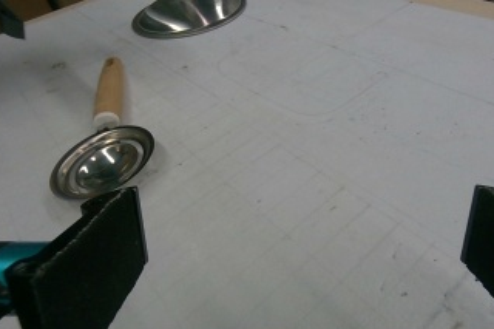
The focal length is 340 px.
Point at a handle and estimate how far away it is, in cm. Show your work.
Location: (108, 102)
Endpoints: (96, 93), (122, 95)
Span in pixels = √((122 − 96)² + (95 − 93)²) = 26 px
Physical span ≈ 2.2 cm
Distance = focal length × physical span ÷ span in pixels = 340 × 2.2 ÷ 26 = 28.8 cm
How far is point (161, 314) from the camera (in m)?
0.165
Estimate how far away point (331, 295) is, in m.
0.160
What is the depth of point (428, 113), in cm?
24.0
